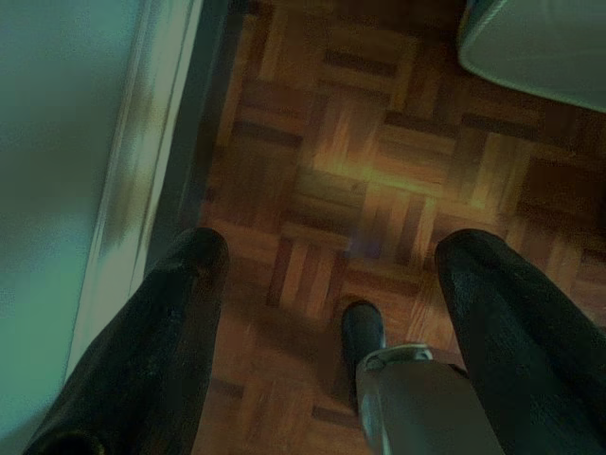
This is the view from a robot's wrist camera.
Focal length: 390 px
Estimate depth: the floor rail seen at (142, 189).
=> 53.5 cm
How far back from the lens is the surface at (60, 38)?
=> 38.1 cm
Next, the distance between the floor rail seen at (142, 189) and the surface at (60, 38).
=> 20.6 cm
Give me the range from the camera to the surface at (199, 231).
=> 9.7 cm
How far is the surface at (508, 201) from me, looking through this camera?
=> 63.0 cm
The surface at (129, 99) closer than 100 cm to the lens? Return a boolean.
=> true
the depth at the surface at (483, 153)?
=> 62.8 cm
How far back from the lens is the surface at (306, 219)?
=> 64.8 cm
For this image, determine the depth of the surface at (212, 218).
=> 65.2 cm
